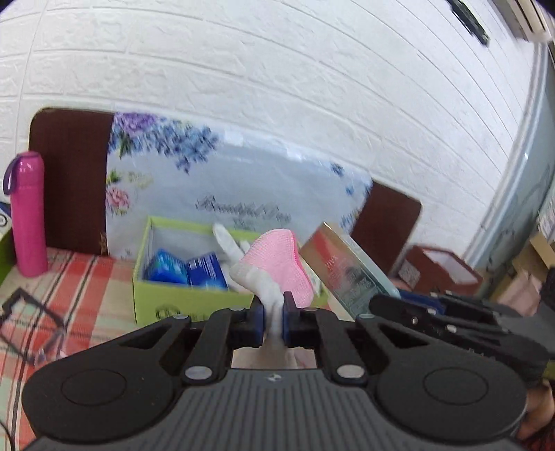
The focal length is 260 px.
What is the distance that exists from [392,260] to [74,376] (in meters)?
0.715

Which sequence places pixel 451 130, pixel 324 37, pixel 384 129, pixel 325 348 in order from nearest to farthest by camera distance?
1. pixel 325 348
2. pixel 324 37
3. pixel 384 129
4. pixel 451 130

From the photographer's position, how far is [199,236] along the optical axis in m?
0.437

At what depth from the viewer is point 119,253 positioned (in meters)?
0.409

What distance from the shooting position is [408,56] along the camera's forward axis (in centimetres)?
38.5

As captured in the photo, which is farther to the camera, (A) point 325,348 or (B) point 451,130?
(B) point 451,130

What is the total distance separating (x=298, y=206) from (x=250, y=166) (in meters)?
0.121

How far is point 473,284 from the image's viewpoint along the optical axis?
569 millimetres

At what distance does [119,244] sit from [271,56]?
41.0cm

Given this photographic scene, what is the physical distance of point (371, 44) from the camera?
35.9cm

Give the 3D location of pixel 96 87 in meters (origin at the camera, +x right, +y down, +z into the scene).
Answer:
(-0.272, -0.227, 0.278)

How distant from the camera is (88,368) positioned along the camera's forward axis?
49mm

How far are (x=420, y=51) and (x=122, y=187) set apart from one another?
642mm

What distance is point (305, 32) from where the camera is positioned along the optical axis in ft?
1.071

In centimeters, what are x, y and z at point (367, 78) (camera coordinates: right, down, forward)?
(17.6, -29.4, 39.7)

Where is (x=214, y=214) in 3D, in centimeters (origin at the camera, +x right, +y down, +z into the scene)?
(-10.1, -3.3, 43.2)

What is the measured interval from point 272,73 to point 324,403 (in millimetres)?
426

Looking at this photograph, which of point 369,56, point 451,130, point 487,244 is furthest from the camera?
point 487,244

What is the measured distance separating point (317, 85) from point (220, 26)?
19.2 centimetres

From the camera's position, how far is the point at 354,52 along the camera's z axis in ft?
1.194

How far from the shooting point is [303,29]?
1.060 feet

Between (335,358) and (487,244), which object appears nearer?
(335,358)

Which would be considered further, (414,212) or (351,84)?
(414,212)
